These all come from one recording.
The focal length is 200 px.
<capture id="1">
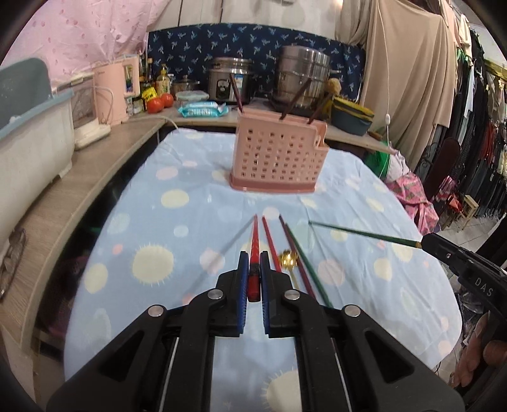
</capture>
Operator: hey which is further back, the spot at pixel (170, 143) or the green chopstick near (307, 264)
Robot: the spot at pixel (170, 143)
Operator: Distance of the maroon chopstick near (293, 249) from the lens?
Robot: 0.283 m
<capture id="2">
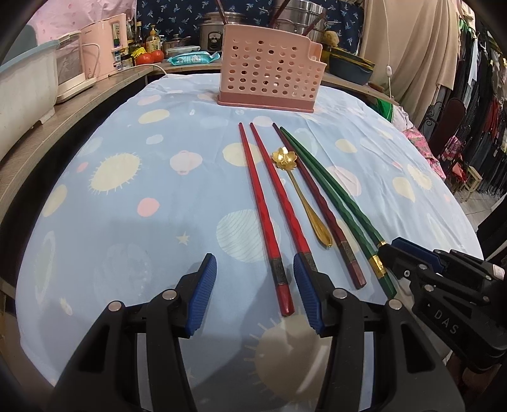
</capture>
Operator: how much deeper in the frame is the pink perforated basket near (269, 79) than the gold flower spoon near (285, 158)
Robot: 0.074 m
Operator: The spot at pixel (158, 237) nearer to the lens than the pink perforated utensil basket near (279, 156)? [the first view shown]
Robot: yes
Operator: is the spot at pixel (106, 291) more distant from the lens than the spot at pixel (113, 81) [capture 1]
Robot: no
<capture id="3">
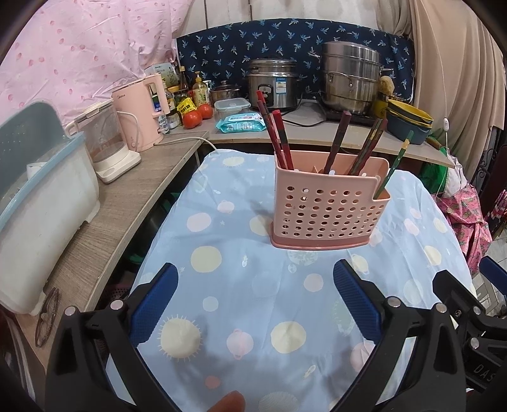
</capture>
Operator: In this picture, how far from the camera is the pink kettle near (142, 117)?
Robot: 0.512 m
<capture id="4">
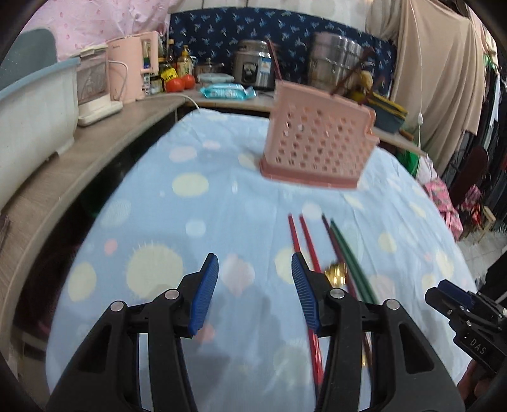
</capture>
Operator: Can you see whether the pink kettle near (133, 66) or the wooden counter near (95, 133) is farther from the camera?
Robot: the pink kettle
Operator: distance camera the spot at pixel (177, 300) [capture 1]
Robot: 0.198 m
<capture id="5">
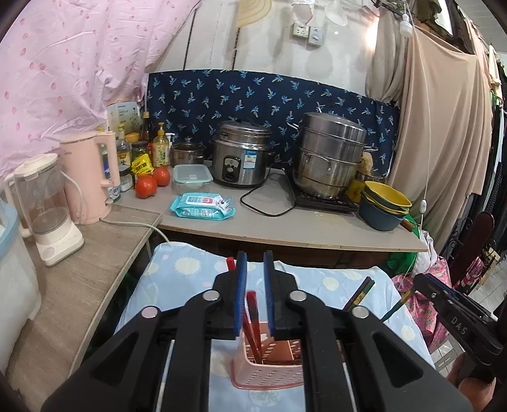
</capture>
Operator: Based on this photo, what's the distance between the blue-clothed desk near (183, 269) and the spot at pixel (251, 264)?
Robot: 0.174 m
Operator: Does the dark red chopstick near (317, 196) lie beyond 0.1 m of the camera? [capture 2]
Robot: yes
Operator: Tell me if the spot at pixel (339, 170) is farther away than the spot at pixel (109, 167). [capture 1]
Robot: yes
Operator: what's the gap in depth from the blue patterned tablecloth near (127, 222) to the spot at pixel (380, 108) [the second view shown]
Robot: 0.658 m
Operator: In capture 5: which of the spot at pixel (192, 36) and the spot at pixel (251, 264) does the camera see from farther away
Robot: the spot at pixel (192, 36)
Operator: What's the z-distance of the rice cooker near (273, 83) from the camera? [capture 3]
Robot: 0.728 m
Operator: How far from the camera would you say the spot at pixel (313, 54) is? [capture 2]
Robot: 0.289 m
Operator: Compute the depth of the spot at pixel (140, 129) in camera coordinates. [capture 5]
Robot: 0.933 m
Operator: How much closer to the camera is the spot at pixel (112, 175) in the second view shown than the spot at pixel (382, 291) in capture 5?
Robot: 0.286 m
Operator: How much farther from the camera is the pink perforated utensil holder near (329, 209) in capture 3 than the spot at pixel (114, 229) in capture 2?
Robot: 0.130 m
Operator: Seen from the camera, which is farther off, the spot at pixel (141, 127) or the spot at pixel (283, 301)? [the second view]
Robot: the spot at pixel (141, 127)
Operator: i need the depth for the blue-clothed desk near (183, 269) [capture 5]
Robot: 0.437 m
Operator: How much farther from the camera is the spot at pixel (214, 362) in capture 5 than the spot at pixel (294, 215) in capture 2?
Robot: 0.100 m
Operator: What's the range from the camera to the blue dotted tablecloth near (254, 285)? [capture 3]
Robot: 0.270 m
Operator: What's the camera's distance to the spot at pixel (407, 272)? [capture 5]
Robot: 0.706 m
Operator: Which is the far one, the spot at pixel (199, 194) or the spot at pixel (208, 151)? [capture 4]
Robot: the spot at pixel (208, 151)
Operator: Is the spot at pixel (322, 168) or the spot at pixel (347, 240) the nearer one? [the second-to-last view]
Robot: the spot at pixel (347, 240)
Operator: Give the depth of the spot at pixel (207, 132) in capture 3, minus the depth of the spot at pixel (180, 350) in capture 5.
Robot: 0.575 m
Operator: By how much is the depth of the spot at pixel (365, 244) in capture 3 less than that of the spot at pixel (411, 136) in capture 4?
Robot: 0.415 m
